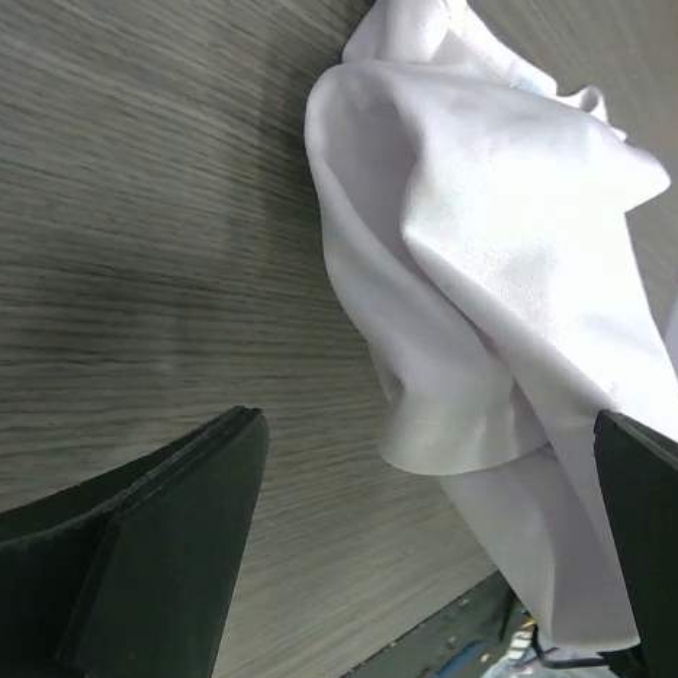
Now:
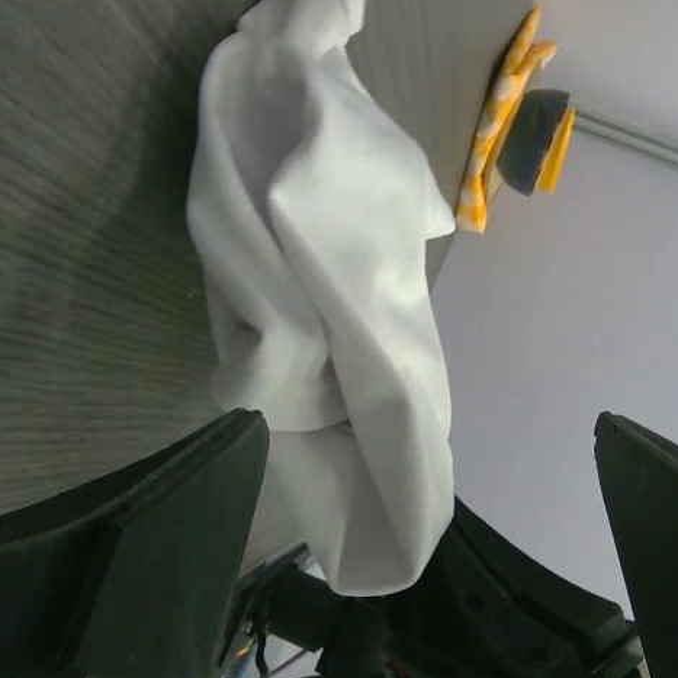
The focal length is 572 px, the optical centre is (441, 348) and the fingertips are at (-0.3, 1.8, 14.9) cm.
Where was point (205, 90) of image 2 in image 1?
[308, 143]
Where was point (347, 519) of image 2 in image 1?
[558, 557]
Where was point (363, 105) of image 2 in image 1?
[480, 96]
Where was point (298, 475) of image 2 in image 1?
[493, 516]
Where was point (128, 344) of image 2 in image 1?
[311, 396]
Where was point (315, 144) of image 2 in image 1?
[425, 164]
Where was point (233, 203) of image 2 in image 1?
[364, 253]
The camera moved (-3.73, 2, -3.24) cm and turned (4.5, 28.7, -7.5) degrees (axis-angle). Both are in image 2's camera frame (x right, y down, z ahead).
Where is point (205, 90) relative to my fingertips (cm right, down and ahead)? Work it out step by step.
Match in image 1: (308, 143)
Lens distortion: small
Corrected for the turn = (308, 143) rotated by (-4.5, -28.7, 7.5) degrees = (-20, 102)
Parallax in x = -20 - 205 = -225 px
Pixels from centre = -20 - 441 = -461 px
Depth = (focal length * move right - pixels from centre * move ahead) / parallax = (572 * (-3.73) - (-461) * (-3.24)) / (-225) = (-2133.56 - 1493.64) / (-225) = -3627.2 / (-225) = 16.1 cm
Right of the camera = (x - centre x) * depth / focal length = (205 - 441) * 16.1 / 572 = -6.6 cm
Down from the camera = (y - centre y) * depth / focal length = (90 - 348) * 16.1 / 572 = -7.3 cm
Offset = (right, down, depth) - fingertips = (-6.6, -7.3, 16.1) - (-0.3, 1.8, 14.9) = (-6.3, -9.1, 1.2) cm
Between the fingers? no
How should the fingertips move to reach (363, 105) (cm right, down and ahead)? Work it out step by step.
Match in image 1: (480, 96)
Lens distortion: small
Corrected for the turn = (480, 96) rotated by (-4.5, -28.7, 7.5) degrees = (215, 118)
Parallax in x = 215 - 363 = -148 px
Pixels from centre = 215 - 441 = -226 px
Depth = (focal length * move right - pixels from centre * move ahead) / parallax = (572 * (-3.73) - (-226) * (-3.24)) / (-148) = (-2133.56 - 732.24) / (-148) = -2865.8 / (-148) = 19.4 cm
Right of the camera = (x - centre x) * depth / focal length = (363 - 441) * 19.4 / 572 = -2.6 cm
Down from the camera = (y - centre y) * depth / focal length = (105 - 348) * 19.4 / 572 = -8.2 cm
Offset = (right, down, depth) - fingertips = (-2.6, -8.2, 19.4) - (-0.3, 1.8, 14.9) = (-2.3, -10.0, 4.5) cm
Between the fingers? no
